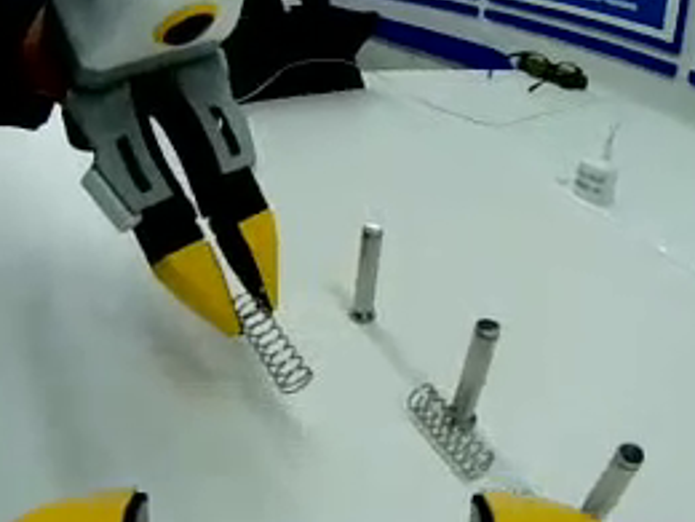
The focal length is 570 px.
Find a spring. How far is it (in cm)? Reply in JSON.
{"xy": [263, 333], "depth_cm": 25.0}
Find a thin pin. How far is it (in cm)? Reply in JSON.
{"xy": [370, 228], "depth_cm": 30.3}
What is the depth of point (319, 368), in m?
0.286
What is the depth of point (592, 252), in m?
0.414
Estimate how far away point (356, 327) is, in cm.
31.9
